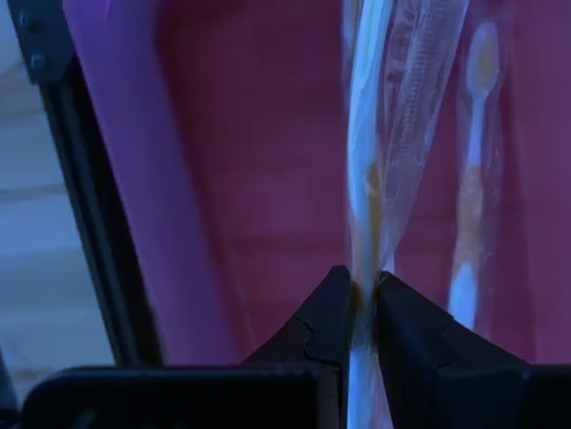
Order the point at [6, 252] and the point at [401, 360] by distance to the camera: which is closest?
Of the point at [6, 252] and the point at [401, 360], nearest the camera position is the point at [401, 360].
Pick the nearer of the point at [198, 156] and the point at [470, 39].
Between the point at [198, 156] and the point at [470, 39], the one closer to the camera is the point at [470, 39].
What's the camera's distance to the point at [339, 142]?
In camera coordinates, the point at [339, 142] has a depth of 8.1in.
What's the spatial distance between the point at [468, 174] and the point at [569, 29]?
The point at [468, 174] and the point at [569, 29] are 3.2in apart.
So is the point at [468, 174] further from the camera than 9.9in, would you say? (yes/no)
no
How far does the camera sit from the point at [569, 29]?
The point at [569, 29] has a depth from the camera of 6.6in.
